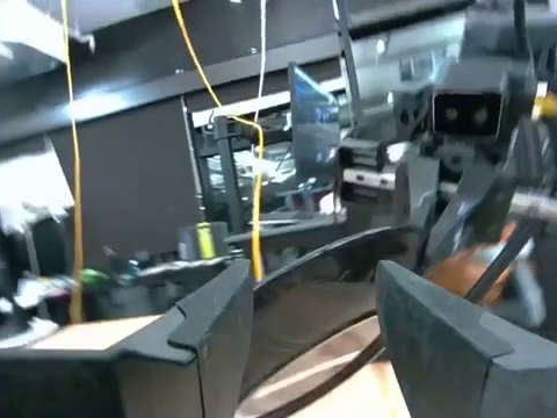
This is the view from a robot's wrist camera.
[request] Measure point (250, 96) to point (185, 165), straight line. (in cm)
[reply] about 70.8 centimetres
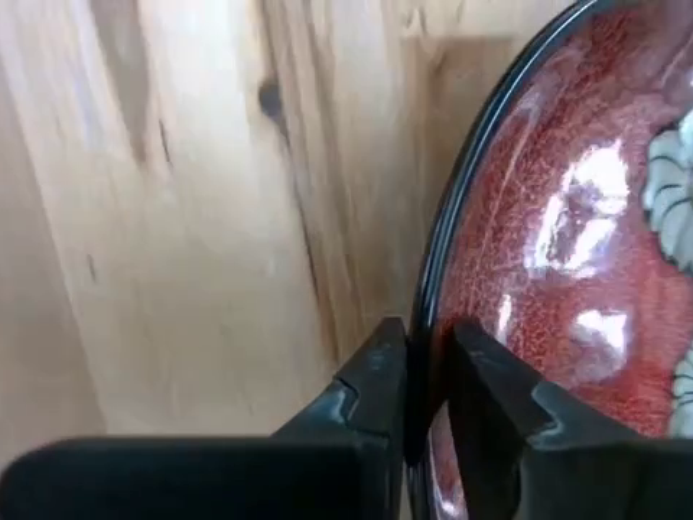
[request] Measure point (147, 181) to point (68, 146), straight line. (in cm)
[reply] about 1.7 centimetres
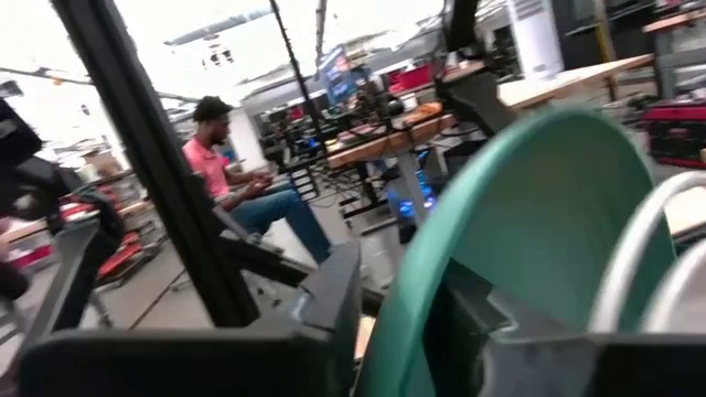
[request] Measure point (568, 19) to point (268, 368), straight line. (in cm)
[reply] about 388.8 centimetres
